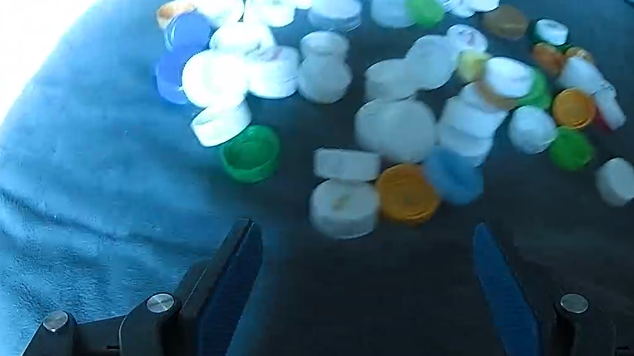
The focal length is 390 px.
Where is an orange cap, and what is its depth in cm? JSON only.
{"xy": [407, 193], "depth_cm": 17.0}
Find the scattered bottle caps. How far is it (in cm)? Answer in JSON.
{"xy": [382, 74], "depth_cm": 21.3}
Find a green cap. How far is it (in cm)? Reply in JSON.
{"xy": [251, 153], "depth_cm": 17.8}
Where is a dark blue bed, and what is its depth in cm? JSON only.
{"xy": [69, 181], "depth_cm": 15.7}
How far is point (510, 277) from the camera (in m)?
0.083
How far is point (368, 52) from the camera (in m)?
0.254
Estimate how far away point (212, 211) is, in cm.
16.2
